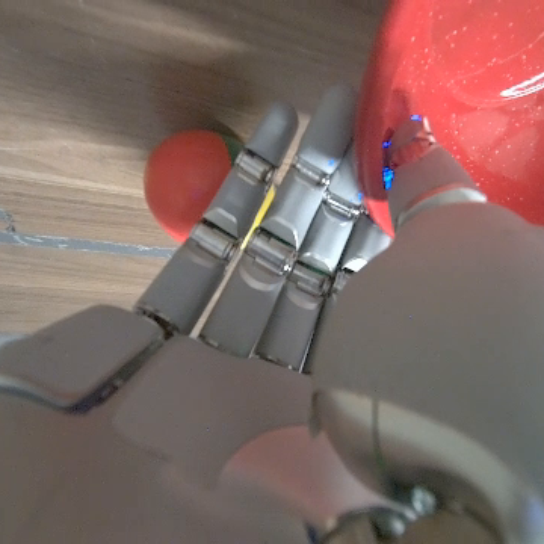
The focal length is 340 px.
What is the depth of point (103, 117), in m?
0.166
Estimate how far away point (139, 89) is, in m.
0.155
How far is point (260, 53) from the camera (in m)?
0.144
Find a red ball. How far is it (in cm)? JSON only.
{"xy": [189, 160], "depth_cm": 15.0}
